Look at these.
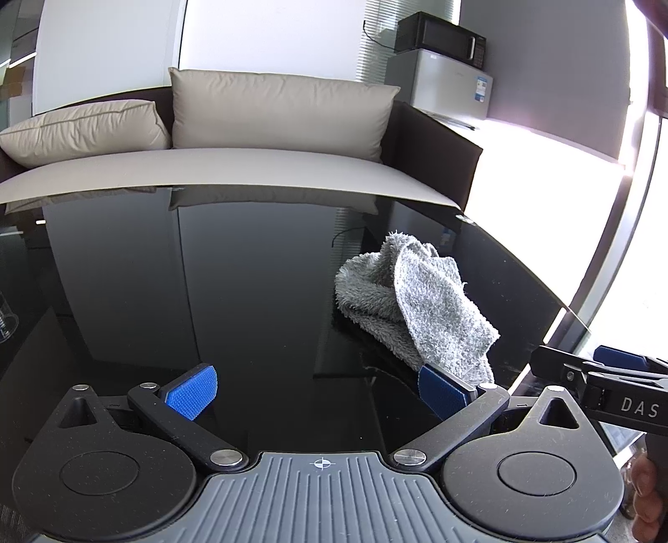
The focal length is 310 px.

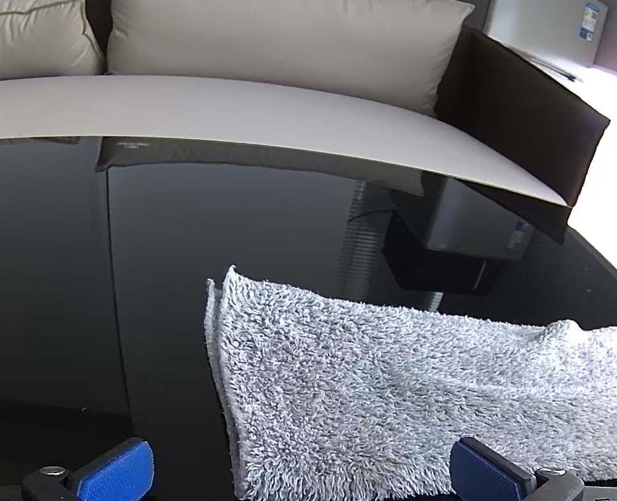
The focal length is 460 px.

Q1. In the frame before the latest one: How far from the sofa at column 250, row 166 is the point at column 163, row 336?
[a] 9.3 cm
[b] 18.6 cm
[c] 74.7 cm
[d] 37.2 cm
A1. [c]

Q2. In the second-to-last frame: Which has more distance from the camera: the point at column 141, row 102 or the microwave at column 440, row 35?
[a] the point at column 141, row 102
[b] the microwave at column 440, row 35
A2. [b]

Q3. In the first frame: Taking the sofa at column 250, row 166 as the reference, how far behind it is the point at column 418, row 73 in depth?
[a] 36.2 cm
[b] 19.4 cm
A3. [a]

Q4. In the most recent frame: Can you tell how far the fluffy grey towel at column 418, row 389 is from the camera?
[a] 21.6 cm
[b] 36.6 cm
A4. [a]

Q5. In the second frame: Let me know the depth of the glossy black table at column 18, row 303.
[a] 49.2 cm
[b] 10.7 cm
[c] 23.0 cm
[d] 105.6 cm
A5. [c]

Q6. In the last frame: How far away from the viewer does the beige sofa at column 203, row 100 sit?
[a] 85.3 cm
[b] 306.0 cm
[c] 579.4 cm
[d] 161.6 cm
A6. [a]

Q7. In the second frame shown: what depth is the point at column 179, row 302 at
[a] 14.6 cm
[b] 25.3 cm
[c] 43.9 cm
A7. [b]

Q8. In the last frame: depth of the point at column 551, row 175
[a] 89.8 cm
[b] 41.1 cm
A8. [a]

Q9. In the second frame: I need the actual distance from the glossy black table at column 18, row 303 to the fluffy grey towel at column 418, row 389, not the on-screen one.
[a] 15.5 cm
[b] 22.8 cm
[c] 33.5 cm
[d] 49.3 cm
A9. [b]

